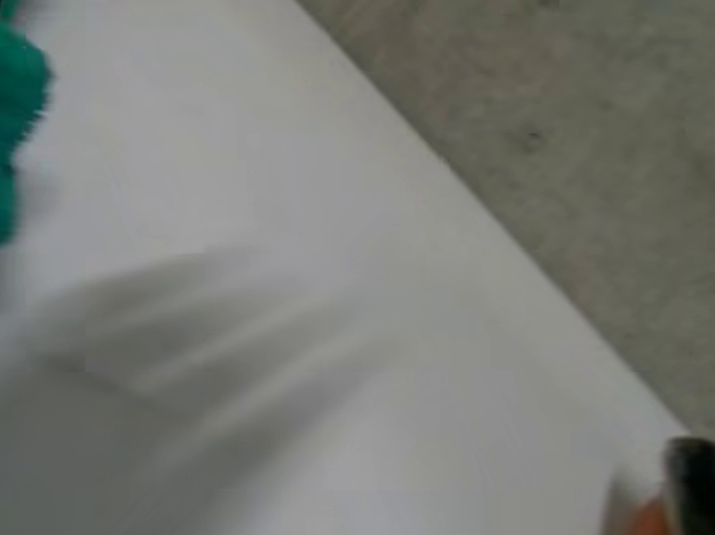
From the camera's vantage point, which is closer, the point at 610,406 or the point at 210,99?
the point at 210,99

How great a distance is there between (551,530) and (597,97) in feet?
1.30

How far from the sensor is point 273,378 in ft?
0.96

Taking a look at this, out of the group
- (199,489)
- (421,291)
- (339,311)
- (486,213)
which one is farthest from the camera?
(486,213)

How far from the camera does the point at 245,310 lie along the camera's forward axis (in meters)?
0.31

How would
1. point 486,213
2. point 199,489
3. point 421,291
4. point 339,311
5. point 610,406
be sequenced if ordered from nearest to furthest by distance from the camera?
point 199,489, point 339,311, point 421,291, point 610,406, point 486,213

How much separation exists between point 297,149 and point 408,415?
195 millimetres

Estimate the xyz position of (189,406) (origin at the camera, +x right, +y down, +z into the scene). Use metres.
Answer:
(-0.058, 0.047, 0.251)

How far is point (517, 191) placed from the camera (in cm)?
67.4

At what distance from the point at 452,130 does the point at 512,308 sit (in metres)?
0.21

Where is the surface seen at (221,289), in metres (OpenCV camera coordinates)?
(-0.057, 0.009, 0.307)

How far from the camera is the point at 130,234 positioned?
289 mm

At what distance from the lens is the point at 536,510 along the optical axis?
1.212ft

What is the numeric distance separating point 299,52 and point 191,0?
12.2cm

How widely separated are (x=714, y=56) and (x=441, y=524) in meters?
0.47

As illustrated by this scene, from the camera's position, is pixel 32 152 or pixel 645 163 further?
pixel 645 163

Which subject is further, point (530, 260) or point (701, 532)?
point (530, 260)

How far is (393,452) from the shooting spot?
12.48 inches

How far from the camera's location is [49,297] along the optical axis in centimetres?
23.8

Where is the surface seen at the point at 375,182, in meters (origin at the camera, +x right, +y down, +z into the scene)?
(0.012, -0.061, 0.522)

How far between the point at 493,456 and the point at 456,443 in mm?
28

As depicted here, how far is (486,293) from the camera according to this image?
529mm

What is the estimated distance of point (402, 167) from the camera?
595 mm
